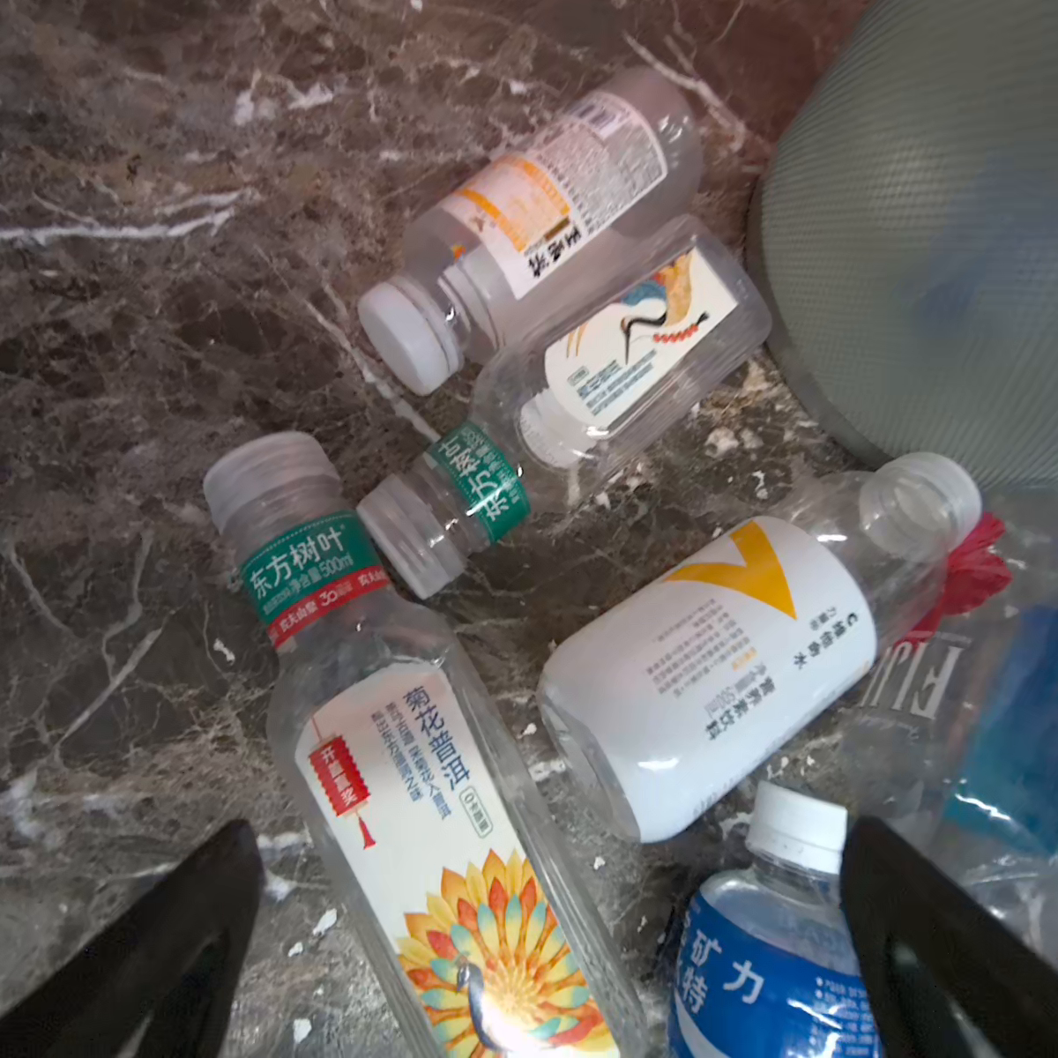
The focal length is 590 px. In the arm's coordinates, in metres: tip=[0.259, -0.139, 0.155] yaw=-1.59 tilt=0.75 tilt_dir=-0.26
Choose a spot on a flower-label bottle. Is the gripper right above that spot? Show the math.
Flower-label bottle: at (449, 825)
Spot straight below the gripper: (479, 777)
Gap right in the image: about -0.009 m
Gap up in the image: about -0.011 m
Image right, in the arm's axes = (cos(yaw), sin(yaw)) = (cos(-1.59), sin(-1.59)) = (-0.019, -1.000)
Image up, in the arm's axes = (-sin(yaw), cos(yaw)) = (1.000, -0.019)
Move = gap right * image right + gap up * image up = -0.009 * (-0.019, -1.000) + (-0.011) * (1.000, -0.019) = (-0.011, 0.009) m
New position = tip + move = (0.259, -0.139) + (-0.011, 0.009) = (0.248, -0.130) m
Distance to move = sqrt((-0.011)^2 + 0.009^2) = 0.014 m
Lined up (within 0.02 m)? 0.014 < 0.02, so yes
